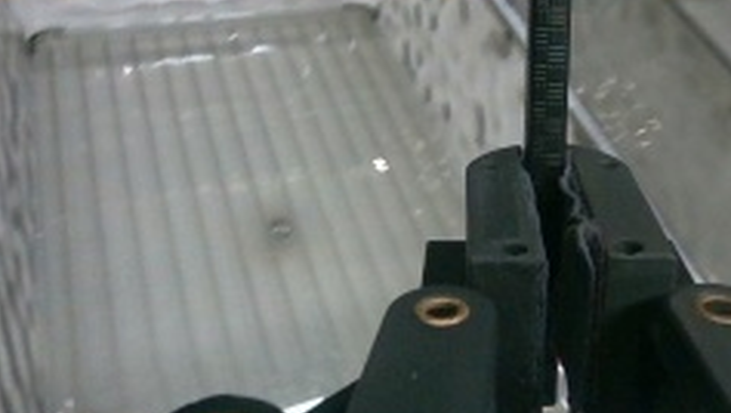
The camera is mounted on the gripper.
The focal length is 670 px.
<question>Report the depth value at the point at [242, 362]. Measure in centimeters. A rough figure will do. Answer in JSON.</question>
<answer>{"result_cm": 21}</answer>
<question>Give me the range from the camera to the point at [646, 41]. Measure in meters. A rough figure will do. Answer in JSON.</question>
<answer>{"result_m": 0.24}</answer>
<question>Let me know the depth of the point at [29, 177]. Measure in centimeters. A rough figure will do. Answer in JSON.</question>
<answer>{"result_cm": 25}</answer>
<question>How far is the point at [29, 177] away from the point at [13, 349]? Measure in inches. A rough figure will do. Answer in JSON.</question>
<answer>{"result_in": 3}</answer>
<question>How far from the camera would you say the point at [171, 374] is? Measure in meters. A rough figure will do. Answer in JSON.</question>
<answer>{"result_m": 0.21}</answer>
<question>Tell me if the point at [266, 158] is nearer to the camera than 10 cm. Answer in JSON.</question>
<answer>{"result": false}</answer>
